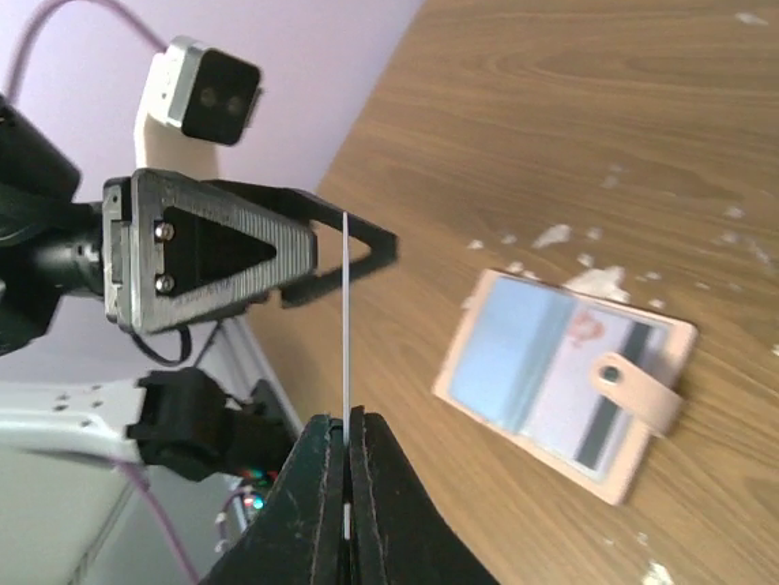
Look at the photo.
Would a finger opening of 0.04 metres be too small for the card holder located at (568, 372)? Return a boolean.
True
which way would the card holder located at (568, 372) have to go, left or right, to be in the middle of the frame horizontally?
Left.
